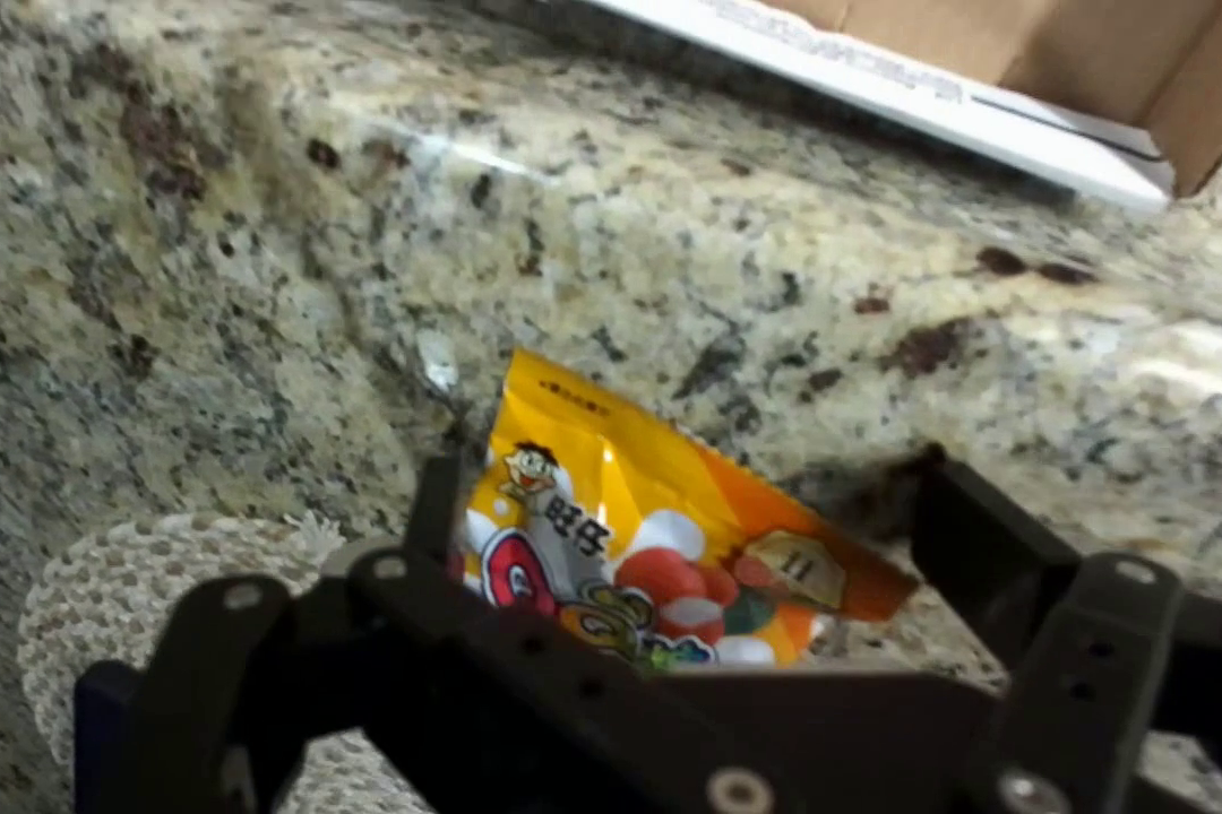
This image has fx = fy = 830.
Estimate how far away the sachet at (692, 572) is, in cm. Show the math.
Real size ~ 7.8 cm
Edges: (485, 463), (816, 637)
Size in the image = sqrt((816 - 485)**2 + (637 - 463)**2) = 374 px
Depth = focal length * real size / size in the image = 830 * 7.8 / 374 = 17.3 cm
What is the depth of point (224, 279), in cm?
19.3
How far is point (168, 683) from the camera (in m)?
0.09
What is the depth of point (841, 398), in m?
0.15
